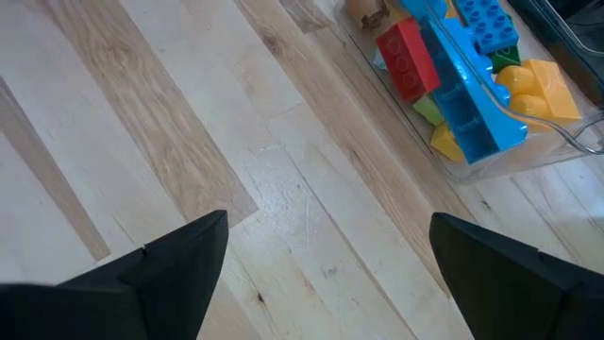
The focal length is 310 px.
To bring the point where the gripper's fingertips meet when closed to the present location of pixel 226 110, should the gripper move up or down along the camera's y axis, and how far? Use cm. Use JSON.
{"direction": "up", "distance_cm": 6.6}

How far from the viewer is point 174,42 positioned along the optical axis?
0.242 metres

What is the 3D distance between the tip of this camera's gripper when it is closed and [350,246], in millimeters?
134

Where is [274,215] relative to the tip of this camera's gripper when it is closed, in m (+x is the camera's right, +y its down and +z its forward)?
(-0.030, 0.014, 0.114)

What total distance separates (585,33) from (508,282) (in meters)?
3.494

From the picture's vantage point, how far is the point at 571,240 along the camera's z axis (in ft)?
1.060

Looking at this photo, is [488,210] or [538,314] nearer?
[538,314]

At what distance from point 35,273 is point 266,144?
0.520 ft

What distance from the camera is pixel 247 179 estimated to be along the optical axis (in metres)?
0.225

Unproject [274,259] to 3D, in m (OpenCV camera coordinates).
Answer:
(-0.019, 0.061, 0.212)

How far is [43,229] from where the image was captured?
0.570 ft

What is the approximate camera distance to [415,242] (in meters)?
0.256

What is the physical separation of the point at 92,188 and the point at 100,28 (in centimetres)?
12.3

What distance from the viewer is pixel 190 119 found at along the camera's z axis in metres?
0.226

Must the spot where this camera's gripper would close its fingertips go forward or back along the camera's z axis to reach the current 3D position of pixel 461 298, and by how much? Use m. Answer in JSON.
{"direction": "back", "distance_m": 0.019}

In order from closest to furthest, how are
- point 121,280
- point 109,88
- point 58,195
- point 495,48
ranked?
point 121,280 → point 58,195 → point 109,88 → point 495,48

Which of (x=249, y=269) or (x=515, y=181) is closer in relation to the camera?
(x=249, y=269)

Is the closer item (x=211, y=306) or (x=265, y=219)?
(x=211, y=306)

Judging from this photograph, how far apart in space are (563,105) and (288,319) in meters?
0.306

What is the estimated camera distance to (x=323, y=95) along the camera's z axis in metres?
0.275

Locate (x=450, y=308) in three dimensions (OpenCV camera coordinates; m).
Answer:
(0.120, 0.111, 0.246)

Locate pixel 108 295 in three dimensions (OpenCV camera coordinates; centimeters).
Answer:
(-3.2, 2.1, 5.1)

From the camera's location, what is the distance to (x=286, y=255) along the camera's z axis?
21.6 centimetres

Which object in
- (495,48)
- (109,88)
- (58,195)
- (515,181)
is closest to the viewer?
(58,195)

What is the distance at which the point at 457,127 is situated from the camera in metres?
0.269

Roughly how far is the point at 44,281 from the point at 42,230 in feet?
0.093

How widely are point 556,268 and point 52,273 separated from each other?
0.221 meters
